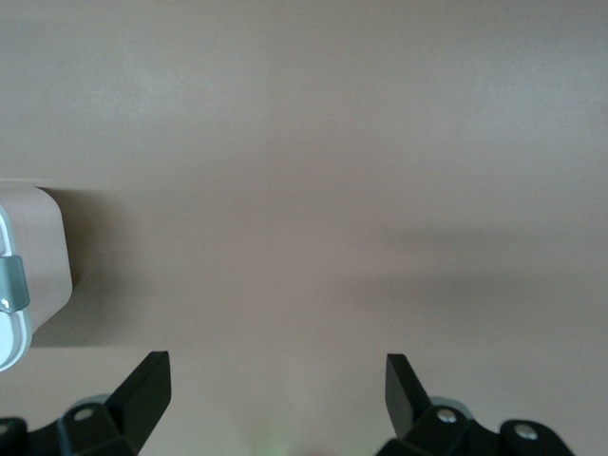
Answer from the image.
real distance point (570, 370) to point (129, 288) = 746 mm.
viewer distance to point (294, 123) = 525 mm.
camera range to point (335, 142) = 532 mm.
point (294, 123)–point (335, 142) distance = 66 mm.
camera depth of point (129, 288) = 578 mm.
